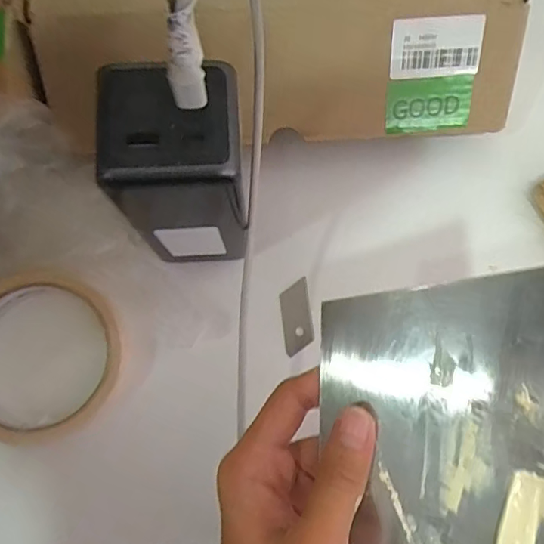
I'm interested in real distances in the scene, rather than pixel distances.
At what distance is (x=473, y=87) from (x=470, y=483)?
212 millimetres

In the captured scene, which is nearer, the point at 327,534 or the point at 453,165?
the point at 327,534

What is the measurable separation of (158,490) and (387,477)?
0.21 meters

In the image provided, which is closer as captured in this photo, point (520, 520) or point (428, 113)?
point (520, 520)

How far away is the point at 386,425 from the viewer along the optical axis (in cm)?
20.3

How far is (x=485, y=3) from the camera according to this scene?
25.8 centimetres

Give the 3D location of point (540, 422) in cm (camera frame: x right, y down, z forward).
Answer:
(9.5, 5.4, 17.4)

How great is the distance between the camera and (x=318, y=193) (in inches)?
11.99

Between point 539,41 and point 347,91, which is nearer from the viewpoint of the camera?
point 347,91

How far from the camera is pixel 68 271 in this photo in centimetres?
28.4

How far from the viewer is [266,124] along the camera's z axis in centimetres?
28.0

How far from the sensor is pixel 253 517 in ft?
0.64

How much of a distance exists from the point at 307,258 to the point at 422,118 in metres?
0.11

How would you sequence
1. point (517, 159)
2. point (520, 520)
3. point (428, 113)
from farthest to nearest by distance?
point (517, 159), point (428, 113), point (520, 520)

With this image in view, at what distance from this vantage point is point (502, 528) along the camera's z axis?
0.582ft

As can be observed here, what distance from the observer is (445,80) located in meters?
0.28

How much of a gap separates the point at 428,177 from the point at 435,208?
0.068ft

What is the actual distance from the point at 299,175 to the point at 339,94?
5.2cm

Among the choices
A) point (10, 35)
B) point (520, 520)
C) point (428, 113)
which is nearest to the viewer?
point (520, 520)

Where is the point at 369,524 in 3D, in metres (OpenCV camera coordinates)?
(0.041, 0.107, 0.207)

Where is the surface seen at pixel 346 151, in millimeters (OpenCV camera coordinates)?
(46, -75, 306)

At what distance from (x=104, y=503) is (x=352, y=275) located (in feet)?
0.72

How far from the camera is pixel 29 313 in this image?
0.28m
